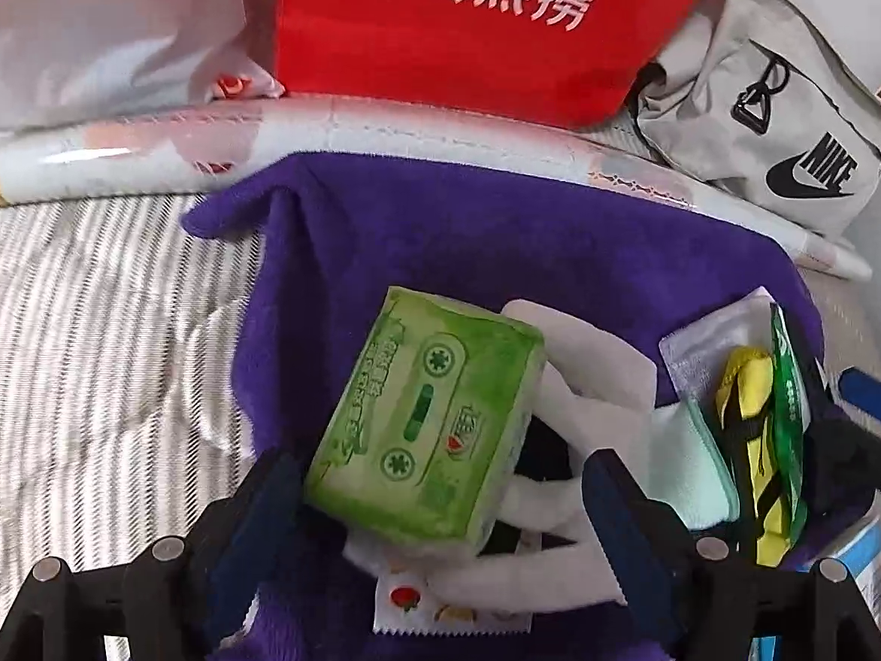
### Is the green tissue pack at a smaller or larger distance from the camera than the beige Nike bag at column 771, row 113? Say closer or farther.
Closer.

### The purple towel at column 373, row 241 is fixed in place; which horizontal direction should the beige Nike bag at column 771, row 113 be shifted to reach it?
Left.

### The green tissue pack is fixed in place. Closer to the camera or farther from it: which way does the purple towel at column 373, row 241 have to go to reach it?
Closer.

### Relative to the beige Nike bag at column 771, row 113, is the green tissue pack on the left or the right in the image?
Left.

